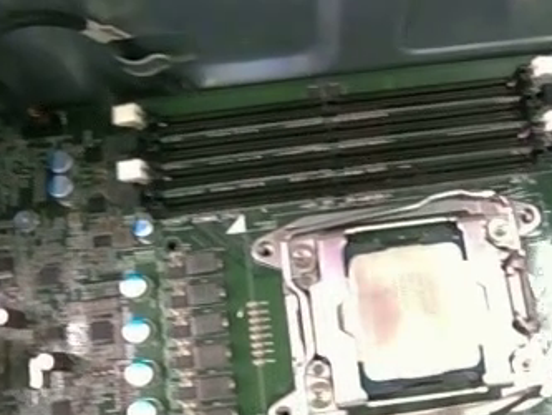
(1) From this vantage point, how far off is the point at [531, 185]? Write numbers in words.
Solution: Twenty-three centimetres.
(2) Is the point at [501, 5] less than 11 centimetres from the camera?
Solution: No.
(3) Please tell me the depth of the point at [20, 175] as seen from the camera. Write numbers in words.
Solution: Twenty-four centimetres.
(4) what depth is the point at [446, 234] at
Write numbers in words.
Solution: Twenty-two centimetres.
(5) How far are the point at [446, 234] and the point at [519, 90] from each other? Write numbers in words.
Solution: Six centimetres.
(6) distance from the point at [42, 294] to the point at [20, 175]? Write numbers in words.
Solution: Four centimetres.
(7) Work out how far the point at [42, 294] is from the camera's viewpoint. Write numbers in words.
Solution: Twenty-three centimetres.
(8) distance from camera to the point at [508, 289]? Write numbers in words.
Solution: Twenty-two centimetres.
